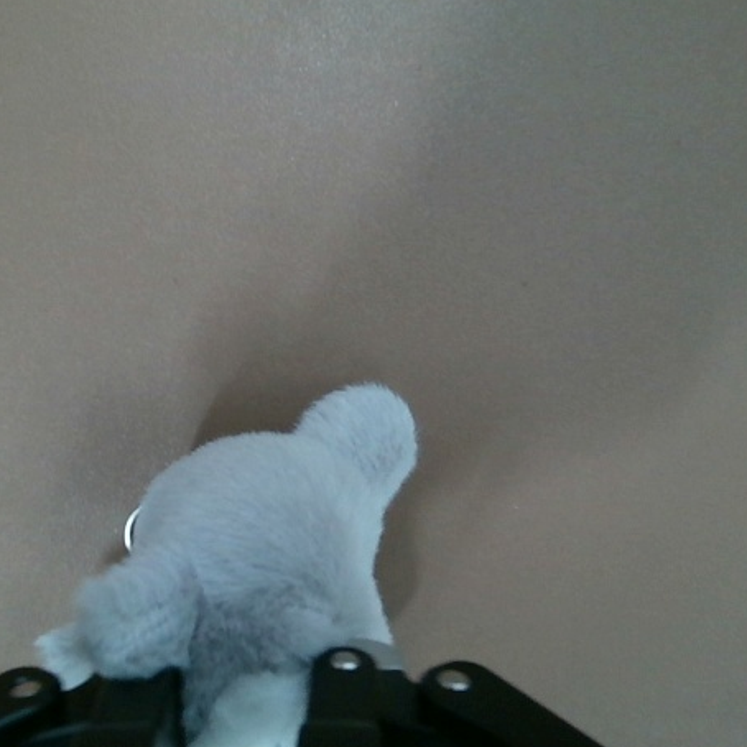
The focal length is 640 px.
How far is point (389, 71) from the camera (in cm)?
15.9
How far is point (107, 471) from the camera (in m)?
0.18
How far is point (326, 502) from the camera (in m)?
0.13
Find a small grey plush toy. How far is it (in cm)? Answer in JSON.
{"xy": [247, 573], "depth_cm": 11.7}
